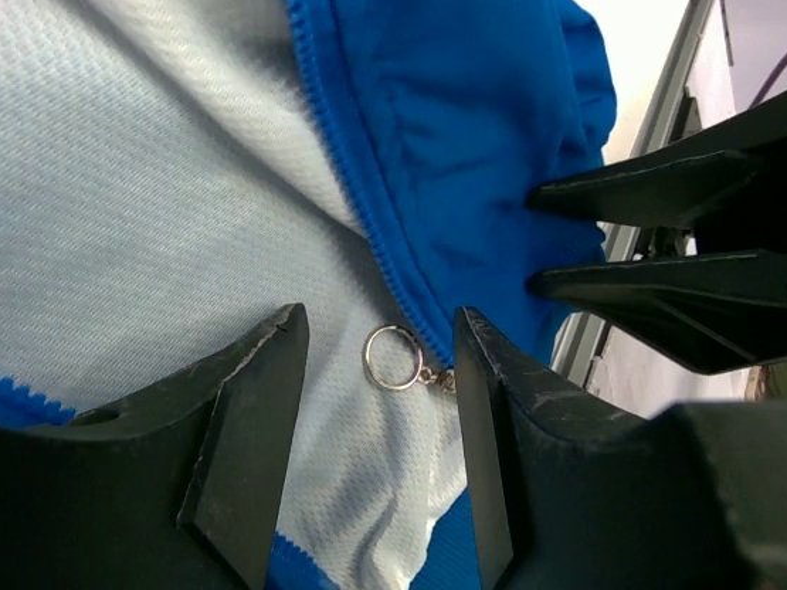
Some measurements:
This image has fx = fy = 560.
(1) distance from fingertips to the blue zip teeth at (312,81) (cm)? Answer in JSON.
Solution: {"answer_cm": 6.2}
